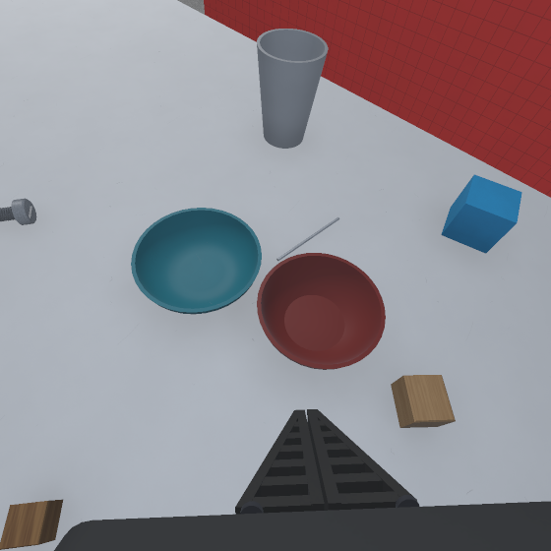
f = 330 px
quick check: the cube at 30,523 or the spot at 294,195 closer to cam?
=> It looks like the cube at 30,523 is nearer.
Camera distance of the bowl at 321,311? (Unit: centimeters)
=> About 27.5 cm.
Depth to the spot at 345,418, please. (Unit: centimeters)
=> Close to 23.5 cm.
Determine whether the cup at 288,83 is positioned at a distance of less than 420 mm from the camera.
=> Yes.
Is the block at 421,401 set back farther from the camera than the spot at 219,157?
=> No.
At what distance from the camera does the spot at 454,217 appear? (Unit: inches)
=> Roughly 12.4 in from the viewpoint.
